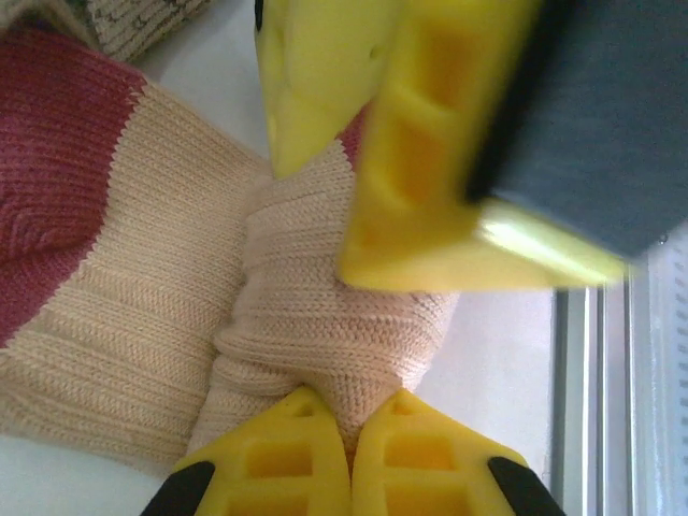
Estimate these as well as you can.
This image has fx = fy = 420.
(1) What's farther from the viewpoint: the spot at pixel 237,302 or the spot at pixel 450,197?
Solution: The spot at pixel 237,302, it's more distant.
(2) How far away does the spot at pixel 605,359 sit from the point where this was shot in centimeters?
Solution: It's roughly 21.4 centimeters from the lens.
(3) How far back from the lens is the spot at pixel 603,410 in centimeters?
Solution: 20.7 centimeters or so.
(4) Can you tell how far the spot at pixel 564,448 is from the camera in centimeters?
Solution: It's roughly 18.5 centimeters from the lens.
